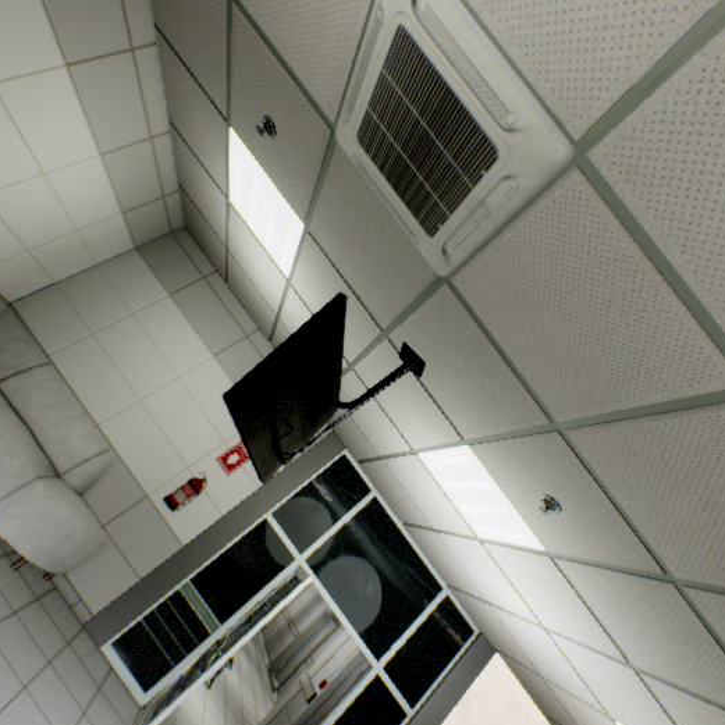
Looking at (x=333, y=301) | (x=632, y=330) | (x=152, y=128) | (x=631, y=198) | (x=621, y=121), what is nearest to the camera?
(x=621, y=121)

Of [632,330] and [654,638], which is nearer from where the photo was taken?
[632,330]

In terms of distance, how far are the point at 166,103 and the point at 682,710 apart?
250 inches

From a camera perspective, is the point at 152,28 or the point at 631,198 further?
the point at 152,28

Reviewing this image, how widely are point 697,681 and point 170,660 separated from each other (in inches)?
193

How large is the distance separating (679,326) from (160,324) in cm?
571

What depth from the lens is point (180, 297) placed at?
600cm

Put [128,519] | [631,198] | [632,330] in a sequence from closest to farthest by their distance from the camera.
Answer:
1. [631,198]
2. [632,330]
3. [128,519]

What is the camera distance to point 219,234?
5168mm

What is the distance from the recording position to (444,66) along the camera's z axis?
62.5 inches

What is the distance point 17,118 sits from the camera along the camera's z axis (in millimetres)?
3501

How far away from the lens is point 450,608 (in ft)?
19.7

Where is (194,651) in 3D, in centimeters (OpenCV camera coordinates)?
(-181, 314, 511)

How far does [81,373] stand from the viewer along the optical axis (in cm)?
547

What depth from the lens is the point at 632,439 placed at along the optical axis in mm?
1970

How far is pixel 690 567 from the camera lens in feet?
7.02

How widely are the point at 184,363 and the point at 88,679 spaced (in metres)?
3.23

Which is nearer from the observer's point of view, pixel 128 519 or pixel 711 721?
pixel 711 721

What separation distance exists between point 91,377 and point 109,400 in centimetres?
34

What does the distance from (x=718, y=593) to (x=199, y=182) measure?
5229 millimetres

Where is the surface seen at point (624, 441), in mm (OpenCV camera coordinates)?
(1223, 365, 2021)

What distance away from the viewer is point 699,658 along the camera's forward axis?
98.9 inches

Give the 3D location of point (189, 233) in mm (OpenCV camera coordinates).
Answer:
(-2362, -1804, 6234)
